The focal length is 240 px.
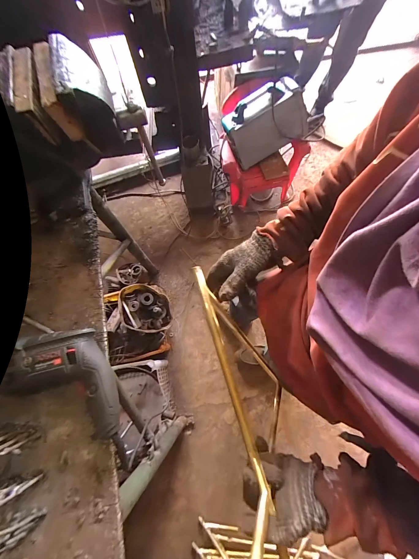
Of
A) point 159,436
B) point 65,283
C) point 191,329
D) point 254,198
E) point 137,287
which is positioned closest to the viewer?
point 65,283

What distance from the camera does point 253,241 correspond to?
413 millimetres

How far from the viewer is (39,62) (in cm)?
35.7

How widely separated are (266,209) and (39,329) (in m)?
1.290

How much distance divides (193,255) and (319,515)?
1.204 m

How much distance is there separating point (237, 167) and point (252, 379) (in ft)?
3.505

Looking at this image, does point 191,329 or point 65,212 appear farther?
point 191,329

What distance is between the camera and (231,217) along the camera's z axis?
4.514 ft

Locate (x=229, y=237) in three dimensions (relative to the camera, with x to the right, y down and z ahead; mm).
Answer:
(114, -238, 1379)

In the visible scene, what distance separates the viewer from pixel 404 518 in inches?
11.70

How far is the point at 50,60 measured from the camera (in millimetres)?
352

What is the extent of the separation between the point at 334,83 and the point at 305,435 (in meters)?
1.882

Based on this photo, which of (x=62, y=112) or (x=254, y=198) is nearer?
(x=62, y=112)

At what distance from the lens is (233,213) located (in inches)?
53.74

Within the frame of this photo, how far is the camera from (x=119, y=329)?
43.42 inches

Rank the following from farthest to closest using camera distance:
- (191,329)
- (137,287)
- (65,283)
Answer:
(191,329) > (137,287) > (65,283)

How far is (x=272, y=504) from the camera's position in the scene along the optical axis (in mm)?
365

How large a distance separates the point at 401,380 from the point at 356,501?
257 mm

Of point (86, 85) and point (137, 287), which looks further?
point (137, 287)

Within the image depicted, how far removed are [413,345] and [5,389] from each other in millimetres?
547

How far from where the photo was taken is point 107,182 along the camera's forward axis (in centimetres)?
139.7

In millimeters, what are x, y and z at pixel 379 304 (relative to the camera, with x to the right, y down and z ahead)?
(142, 21, 204)

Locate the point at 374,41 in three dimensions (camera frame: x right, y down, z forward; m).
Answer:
(1.118, -1.609, 1.648)
